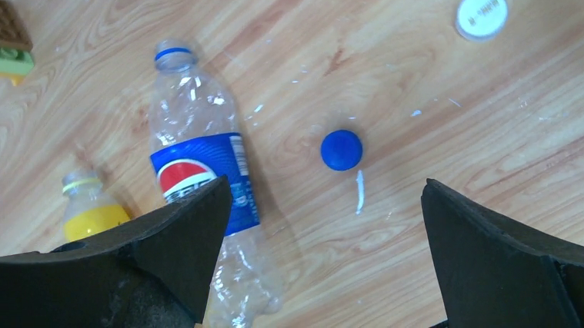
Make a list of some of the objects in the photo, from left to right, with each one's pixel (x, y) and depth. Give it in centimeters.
1. small yellow-labeled bottle: [90, 211], 29.1 cm
2. clear plastic Pepsi bottle: [195, 140], 24.5 cm
3. blue bottle cap: [341, 150], 24.0 cm

